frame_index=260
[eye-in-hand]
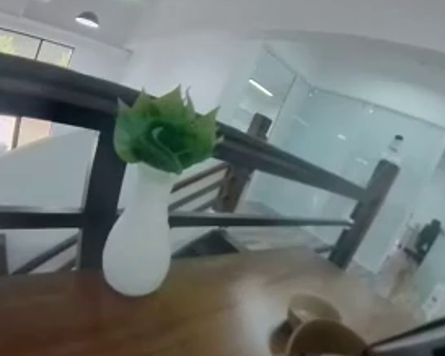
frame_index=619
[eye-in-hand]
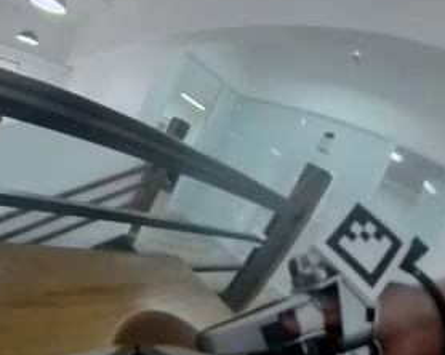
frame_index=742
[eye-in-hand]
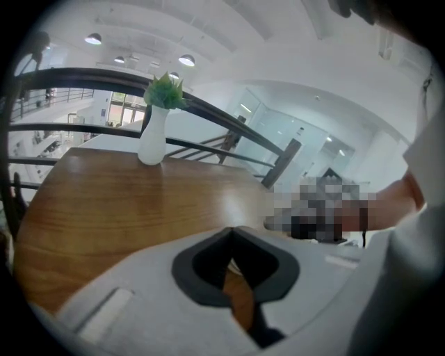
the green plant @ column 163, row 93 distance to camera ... 0.22 m
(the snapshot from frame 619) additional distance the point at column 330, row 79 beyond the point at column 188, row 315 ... 3.04 m
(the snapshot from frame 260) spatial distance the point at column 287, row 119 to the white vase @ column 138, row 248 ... 4.44 m
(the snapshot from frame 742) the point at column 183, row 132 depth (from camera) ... 1.83 m
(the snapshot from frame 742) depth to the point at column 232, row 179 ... 0.57 m
